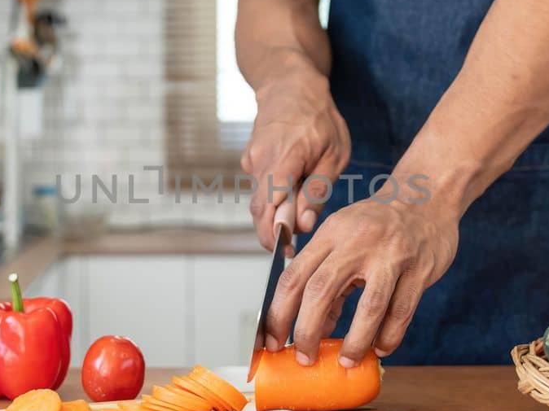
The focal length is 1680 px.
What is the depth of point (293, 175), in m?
1.560
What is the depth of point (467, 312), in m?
1.780
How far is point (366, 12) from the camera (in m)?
1.834
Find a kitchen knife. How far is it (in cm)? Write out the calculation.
Position in the image: (273, 277)
Opposite edges: (248, 380), (292, 197)
Size in the image = √((292 - 248)² + (380 - 197)²) = 188 px
Real size ≈ 16.4 cm
Depth = focal length · real size / size in the image = 1680 · 16.4 / 188 = 146.6 cm
